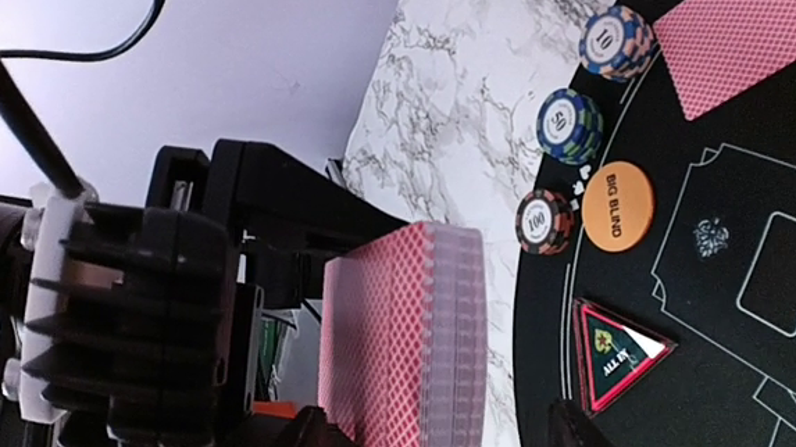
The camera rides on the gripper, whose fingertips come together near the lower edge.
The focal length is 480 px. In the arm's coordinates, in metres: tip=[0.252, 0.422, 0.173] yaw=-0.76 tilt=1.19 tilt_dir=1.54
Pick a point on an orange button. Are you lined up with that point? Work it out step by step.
Orange button: at (618, 199)
Going straight down, the gripper lands at: (438, 428)
Error right in the image: about -0.061 m (measured parallel to the ground, though from here the point appears right of the landing spot)
Error up in the image: about 0.089 m
Image right, in the arm's axes = (cos(yaw), sin(yaw)) = (cos(-0.76), sin(-0.76)) = (0.725, -0.689)
Image up, in the arm's axes = (-sin(yaw), cos(yaw)) = (0.689, 0.725)
Move = error right * image right + error up * image up = -0.061 * (0.725, -0.689) + 0.089 * (0.689, 0.725) = (0.017, 0.107) m
Target = tip + move = (0.252, 0.422) + (0.017, 0.107) = (0.269, 0.529) m
Distance to move = sqrt(0.017^2 + 0.107^2) = 0.108 m
Lined up (within 0.02 m)? 0.108 >= 0.02, so no
